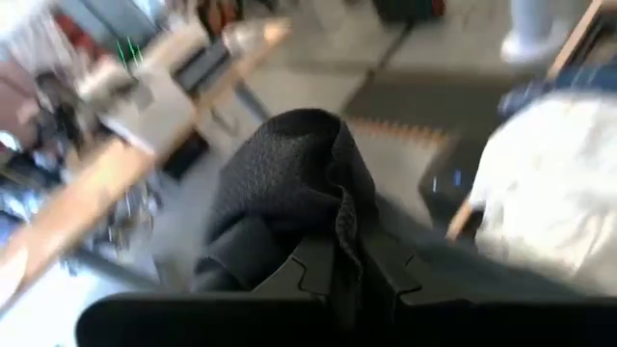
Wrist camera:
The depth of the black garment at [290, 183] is 4.5 in.
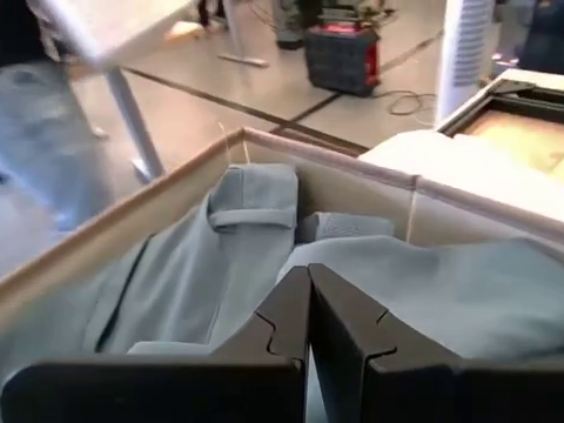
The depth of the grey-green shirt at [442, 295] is 7.0 in.
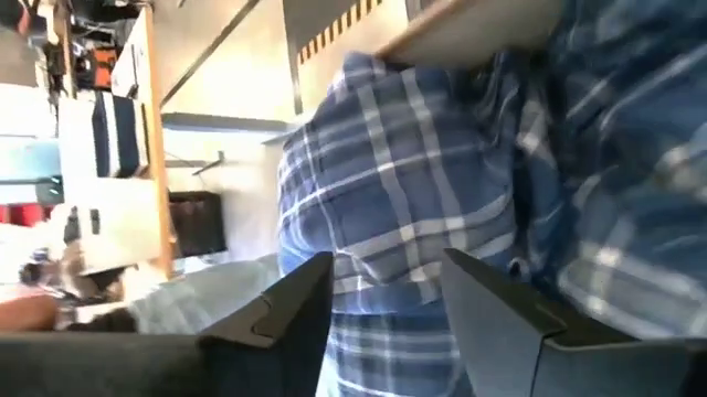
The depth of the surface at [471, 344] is 3.4 in.
